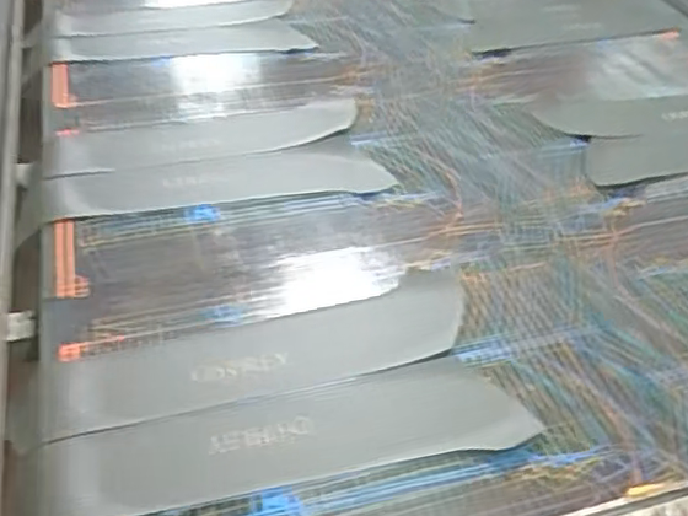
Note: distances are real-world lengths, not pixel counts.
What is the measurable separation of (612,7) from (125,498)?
1278mm

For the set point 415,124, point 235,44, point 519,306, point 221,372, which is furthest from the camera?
point 235,44

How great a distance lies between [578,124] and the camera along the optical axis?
1.077 metres

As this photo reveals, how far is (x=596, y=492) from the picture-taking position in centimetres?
62.0

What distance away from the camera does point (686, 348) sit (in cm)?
75.4

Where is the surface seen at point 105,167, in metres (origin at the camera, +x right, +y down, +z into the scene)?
(-0.302, -0.114, 0.951)

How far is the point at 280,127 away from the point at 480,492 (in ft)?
1.983

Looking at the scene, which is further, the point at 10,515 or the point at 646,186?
the point at 646,186

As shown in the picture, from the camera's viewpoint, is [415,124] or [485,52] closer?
[415,124]

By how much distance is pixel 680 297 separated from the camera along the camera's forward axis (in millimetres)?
808

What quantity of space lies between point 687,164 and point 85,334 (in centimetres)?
80.5

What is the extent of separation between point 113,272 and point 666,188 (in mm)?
703

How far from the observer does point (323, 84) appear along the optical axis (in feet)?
3.794

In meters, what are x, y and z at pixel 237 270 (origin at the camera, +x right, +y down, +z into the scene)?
(-0.117, 0.014, 0.820)

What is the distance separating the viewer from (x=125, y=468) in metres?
0.629

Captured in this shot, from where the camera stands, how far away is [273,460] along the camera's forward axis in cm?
63.9

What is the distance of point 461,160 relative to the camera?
1.003 meters

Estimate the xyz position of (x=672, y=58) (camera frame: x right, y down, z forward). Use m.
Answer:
(0.582, -0.353, 1.288)

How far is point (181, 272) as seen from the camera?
817mm

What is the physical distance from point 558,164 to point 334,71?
40.1cm

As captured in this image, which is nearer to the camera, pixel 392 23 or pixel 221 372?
pixel 221 372

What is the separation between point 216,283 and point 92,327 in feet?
0.438

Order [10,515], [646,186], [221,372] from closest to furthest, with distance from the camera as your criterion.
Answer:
[10,515], [221,372], [646,186]
